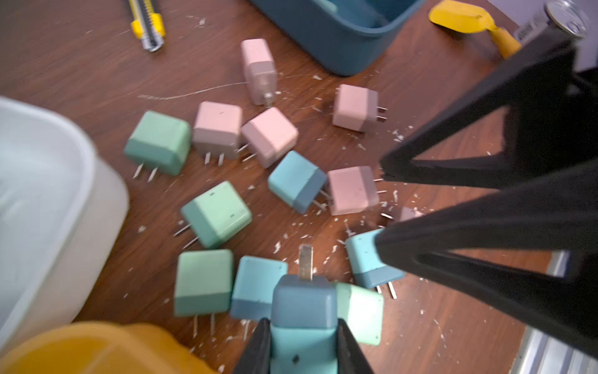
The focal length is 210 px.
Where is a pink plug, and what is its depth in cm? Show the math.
Location: (356, 102)
Edges: (334, 104), (378, 112)
Size in the image = √((378 - 334)² + (112 - 104)²) = 45 px
True size ≈ 5.1 cm
Depth = focal length · true size / size in the image = 210 · 5.1 / 45 = 23.8 cm
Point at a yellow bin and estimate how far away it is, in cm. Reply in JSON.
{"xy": [134, 347], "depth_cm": 11.5}
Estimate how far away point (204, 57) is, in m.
0.254
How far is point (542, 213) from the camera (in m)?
0.053
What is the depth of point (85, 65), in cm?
22.7
